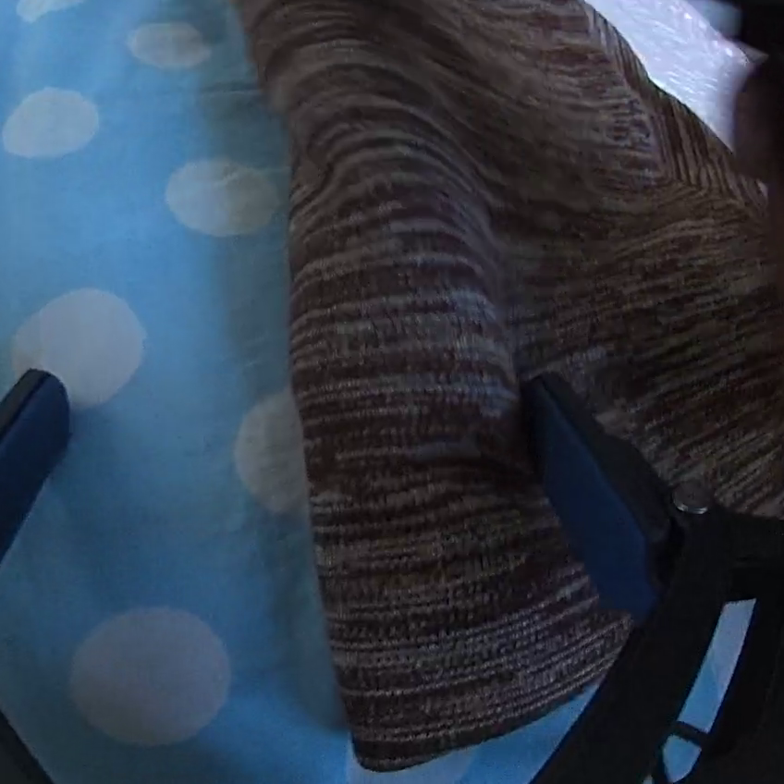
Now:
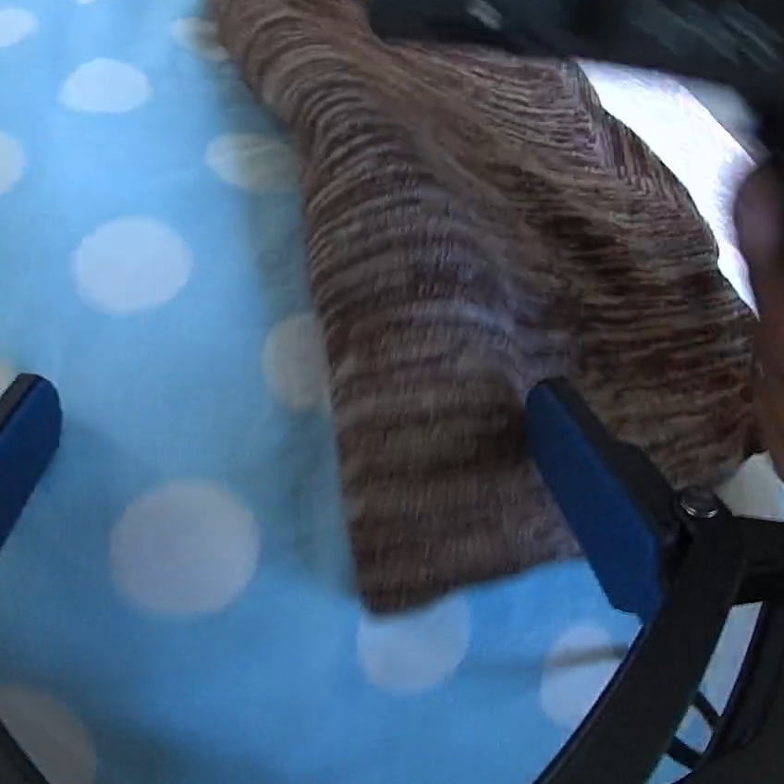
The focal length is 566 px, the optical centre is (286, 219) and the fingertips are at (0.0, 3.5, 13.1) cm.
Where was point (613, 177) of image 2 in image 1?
[665, 164]
